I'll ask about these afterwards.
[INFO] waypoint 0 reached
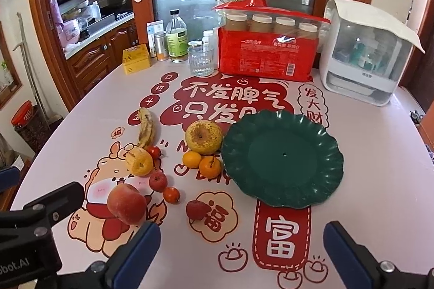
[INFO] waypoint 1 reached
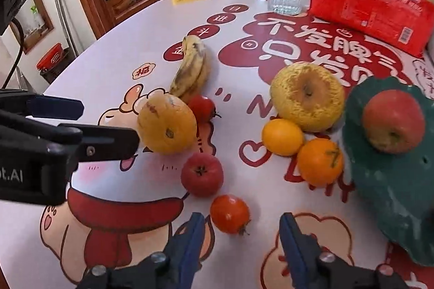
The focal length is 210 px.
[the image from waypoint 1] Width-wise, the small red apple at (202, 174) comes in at 33mm.
